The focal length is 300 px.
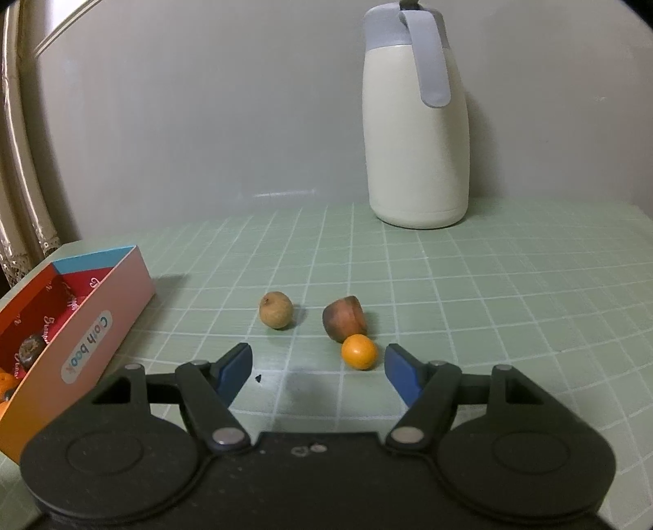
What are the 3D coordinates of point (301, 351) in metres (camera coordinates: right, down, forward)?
(-0.012, 0.052, 0.206)

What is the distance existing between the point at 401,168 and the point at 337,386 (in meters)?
0.24

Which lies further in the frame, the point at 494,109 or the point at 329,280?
the point at 494,109

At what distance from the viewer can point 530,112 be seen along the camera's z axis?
0.33 m

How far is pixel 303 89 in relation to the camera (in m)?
0.39

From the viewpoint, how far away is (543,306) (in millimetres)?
199

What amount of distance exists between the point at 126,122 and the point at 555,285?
692 mm

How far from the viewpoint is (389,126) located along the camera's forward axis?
11.21 inches

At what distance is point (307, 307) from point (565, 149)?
49.0cm

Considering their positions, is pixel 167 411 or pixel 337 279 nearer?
pixel 167 411

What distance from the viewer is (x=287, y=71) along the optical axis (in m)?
0.37

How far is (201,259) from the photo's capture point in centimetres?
34.9

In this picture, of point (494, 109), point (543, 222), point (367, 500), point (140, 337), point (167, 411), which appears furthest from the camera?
point (494, 109)

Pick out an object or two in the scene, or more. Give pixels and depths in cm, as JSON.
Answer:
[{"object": "brown fruit", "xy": [345, 324], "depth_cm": 18.8}, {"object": "small dark crumb", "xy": [258, 379], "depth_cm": 18.7}, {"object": "tall white thermos jug", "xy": [416, 122], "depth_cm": 26.8}, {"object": "box", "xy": [94, 326], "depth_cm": 19.5}, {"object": "tan longan", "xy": [276, 310], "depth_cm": 21.5}, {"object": "small orange fruit", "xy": [359, 352], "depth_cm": 17.6}]

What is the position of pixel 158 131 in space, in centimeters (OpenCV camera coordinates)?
(-28.6, -25.9, 44.4)

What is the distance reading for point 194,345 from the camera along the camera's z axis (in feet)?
0.73

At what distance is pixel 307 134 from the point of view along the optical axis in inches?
16.59

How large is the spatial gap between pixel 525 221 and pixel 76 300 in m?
0.59
